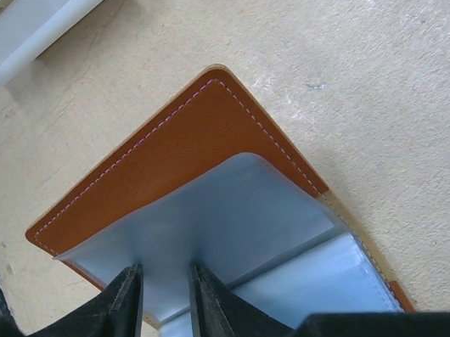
I need the approach-axis distance from the fingertips to the white plastic box at (51, 4). Answer in a sentence. Along the tool axis, the white plastic box at (51, 4) sits beyond the tool tip by 123 millimetres.
Estimate the left/right move needed to align the gripper with the white plastic box at (51, 4). Answer in a sentence. The arm's lateral step to align the jaws with the white plastic box at (51, 4) is 62 millimetres left.
